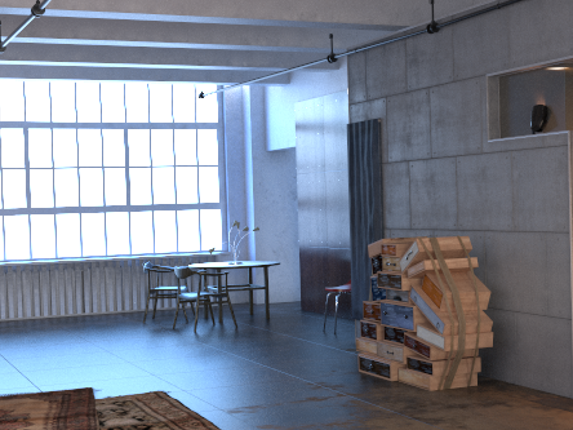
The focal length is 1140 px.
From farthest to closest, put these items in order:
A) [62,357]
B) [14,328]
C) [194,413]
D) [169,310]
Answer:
1. [169,310]
2. [14,328]
3. [62,357]
4. [194,413]

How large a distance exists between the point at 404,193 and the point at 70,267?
7.80 metres

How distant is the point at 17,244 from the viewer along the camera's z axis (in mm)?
18069

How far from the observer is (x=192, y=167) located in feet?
62.4

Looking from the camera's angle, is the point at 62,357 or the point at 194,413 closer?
the point at 194,413

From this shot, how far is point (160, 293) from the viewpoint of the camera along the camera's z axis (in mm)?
17020

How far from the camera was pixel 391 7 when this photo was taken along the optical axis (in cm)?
1199

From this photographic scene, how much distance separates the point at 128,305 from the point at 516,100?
989 centimetres

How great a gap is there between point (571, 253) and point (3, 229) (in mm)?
11186

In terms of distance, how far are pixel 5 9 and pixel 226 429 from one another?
4689 millimetres

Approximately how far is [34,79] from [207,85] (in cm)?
338

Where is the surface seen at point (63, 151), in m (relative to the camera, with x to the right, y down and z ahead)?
(-3.43, -0.98, 18.31)

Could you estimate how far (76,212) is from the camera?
1837cm

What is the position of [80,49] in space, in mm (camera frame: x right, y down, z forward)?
(-2549, -2059, 14718)

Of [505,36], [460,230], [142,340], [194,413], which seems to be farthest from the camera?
[142,340]

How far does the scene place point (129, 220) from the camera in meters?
18.6

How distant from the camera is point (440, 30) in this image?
1086 cm

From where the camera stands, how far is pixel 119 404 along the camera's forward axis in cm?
955

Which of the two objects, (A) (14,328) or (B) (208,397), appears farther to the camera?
(A) (14,328)

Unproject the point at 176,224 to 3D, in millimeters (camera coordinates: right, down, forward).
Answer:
(-1773, 152, 18900)

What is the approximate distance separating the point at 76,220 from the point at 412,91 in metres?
8.34

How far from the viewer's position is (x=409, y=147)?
1157 centimetres
